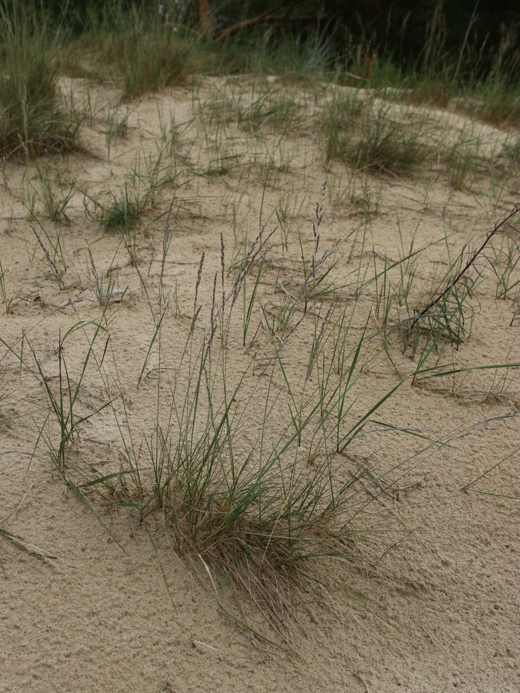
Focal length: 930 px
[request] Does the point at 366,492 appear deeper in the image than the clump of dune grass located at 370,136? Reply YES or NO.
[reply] NO
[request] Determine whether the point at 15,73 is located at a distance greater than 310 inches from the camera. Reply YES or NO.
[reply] NO
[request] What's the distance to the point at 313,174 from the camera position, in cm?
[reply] 382.2
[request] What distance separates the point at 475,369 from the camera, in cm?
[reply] 278.5
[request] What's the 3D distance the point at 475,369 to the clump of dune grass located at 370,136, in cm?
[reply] 151.1
